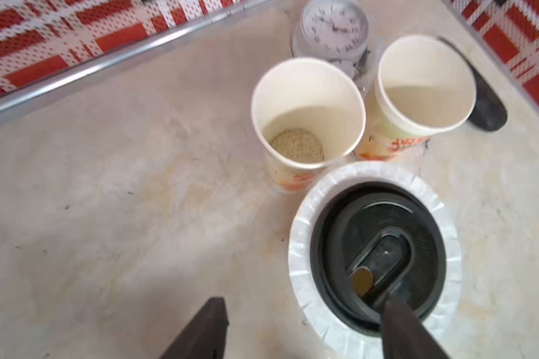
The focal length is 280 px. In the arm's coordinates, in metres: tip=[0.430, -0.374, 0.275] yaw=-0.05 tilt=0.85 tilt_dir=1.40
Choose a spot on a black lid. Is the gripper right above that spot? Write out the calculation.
Black lid: pixel (377, 252)
Spot straight below the gripper: (273, 282)
Error right in the image ≈ 0.059 m
Error up in the image ≈ 0.022 m
Image right, in the arm's axes = (cos(yaw), sin(yaw)) = (cos(-0.05), sin(-0.05)) = (0.999, -0.050)
Image up, in the arm's axes = (-sin(yaw), cos(yaw)) = (0.050, 0.999)
Move = error right * image right + error up * image up = 0.059 * (0.999, -0.050) + 0.022 * (0.050, 0.999) = (0.060, 0.019) m
Goal = tip + move = (0.430, -0.374) + (0.060, 0.019) = (0.490, -0.355) m
Distance to move = sqrt(0.060^2 + 0.019^2) = 0.063 m
Lined up (within 0.02 m)? 0.063 >= 0.02, so no
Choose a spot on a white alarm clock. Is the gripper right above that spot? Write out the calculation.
White alarm clock: pixel (332, 31)
Spot straight below the gripper: (273, 282)
Error right in the image ≈ 0.075 m
Error up in the image ≈ 0.311 m
Image right, in the arm's axes = (cos(yaw), sin(yaw)) = (cos(-0.05), sin(-0.05)) = (0.999, -0.050)
Image up, in the arm's axes = (-sin(yaw), cos(yaw)) = (0.050, 0.999)
Move = error right * image right + error up * image up = 0.075 * (0.999, -0.050) + 0.311 * (0.050, 0.999) = (0.090, 0.307) m
Goal = tip + move = (0.430, -0.374) + (0.090, 0.307) = (0.520, -0.067) m
Distance to move = sqrt(0.090^2 + 0.307^2) = 0.320 m
Lined up (within 0.02 m)? 0.320 >= 0.02, so no
